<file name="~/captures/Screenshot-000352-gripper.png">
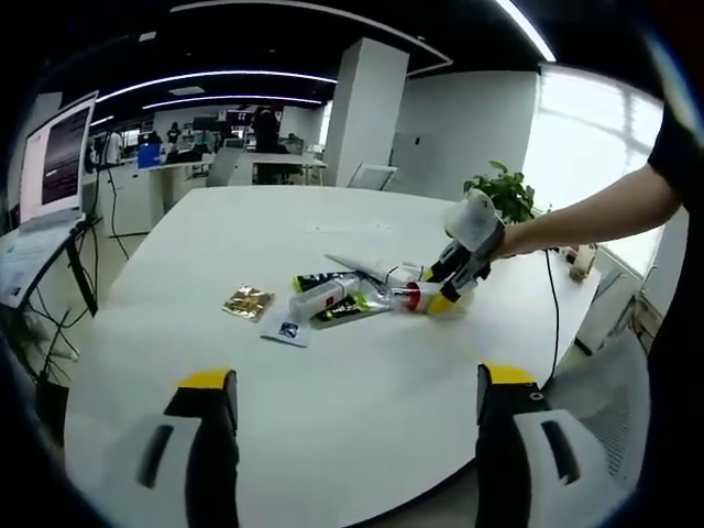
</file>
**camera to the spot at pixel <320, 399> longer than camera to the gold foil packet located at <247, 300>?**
no

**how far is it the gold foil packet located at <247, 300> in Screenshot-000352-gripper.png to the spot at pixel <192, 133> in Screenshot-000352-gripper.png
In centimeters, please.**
573.3 cm

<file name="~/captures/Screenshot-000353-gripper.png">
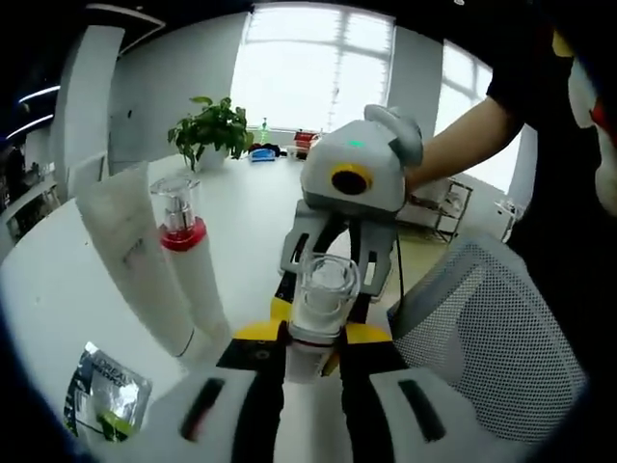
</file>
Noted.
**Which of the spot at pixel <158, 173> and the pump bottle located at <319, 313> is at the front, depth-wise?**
the pump bottle located at <319, 313>

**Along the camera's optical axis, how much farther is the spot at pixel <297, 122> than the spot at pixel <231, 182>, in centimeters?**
140.0 cm

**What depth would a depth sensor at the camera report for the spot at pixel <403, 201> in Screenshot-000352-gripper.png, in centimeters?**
117.3 cm

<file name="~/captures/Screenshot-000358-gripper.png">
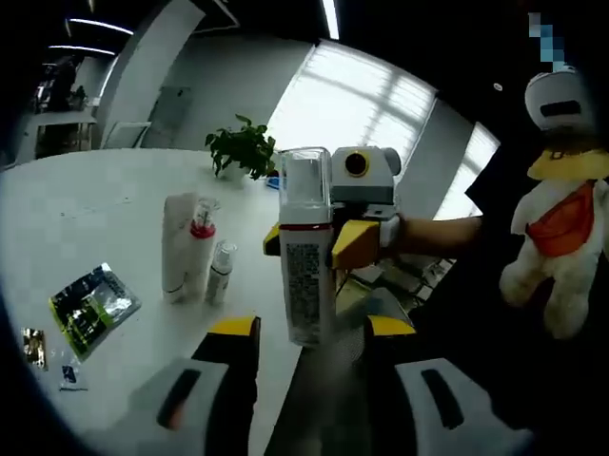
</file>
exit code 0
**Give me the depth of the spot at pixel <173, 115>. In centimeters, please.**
233.4 cm

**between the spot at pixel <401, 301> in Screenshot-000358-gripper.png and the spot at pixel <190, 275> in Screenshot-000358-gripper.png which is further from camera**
the spot at pixel <401, 301> in Screenshot-000358-gripper.png

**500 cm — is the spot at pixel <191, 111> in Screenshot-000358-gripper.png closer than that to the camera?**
yes

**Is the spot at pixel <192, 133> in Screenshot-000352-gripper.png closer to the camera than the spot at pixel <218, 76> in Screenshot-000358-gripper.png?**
no

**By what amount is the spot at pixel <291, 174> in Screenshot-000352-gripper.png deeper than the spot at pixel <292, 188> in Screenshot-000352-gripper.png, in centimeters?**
225.0 cm

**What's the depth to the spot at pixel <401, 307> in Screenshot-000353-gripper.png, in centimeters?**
24.9 cm

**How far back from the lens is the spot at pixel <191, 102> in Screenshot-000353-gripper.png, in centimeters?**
181.1 cm

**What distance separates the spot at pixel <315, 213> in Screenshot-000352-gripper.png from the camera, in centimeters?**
75.4 cm

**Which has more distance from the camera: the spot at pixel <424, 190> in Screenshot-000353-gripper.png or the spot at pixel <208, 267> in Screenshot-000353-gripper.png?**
the spot at pixel <424, 190> in Screenshot-000353-gripper.png

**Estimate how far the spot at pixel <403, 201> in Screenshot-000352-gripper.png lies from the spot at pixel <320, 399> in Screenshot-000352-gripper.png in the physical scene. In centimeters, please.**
110.3 cm

